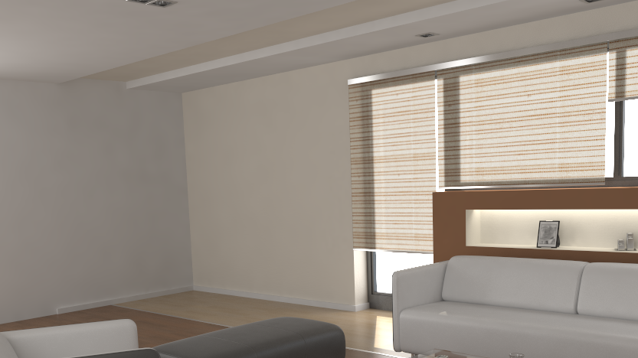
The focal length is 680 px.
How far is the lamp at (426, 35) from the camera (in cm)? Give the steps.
Opposite edges: (417, 36), (436, 33)
True span ≈ 16.2 cm
Span in the image = √((436 - 417)² + (36 - 33)²) = 19 px
Depth = focal length × true span / span in the image = 680 × 16.2 / 19 = 579.8 cm
